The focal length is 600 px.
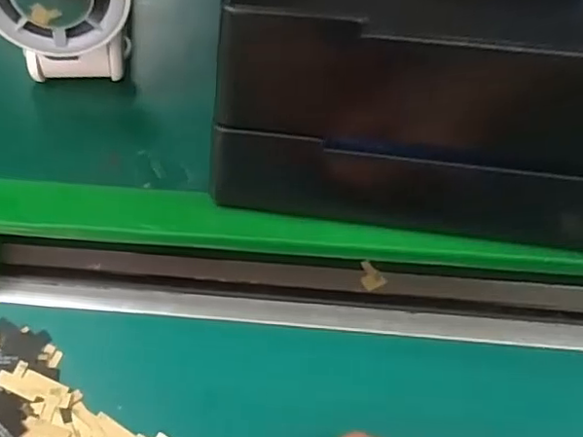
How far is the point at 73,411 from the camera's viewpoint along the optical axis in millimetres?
310

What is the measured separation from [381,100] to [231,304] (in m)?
0.146

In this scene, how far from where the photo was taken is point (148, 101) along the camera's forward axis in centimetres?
30.2

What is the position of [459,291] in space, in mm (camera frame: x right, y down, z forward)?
(96, 45, 388)

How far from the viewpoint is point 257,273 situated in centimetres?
37.5

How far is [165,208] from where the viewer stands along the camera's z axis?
265 mm

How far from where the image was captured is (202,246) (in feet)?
0.888

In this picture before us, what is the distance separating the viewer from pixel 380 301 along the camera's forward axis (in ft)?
1.237

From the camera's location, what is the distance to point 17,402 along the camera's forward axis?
11.96 inches

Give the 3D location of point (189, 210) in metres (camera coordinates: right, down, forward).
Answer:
(-0.047, -0.003, 0.266)

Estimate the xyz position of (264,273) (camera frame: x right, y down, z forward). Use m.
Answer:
(-0.019, 0.035, 0.376)

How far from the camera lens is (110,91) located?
0.296 metres

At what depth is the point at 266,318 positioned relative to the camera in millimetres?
370
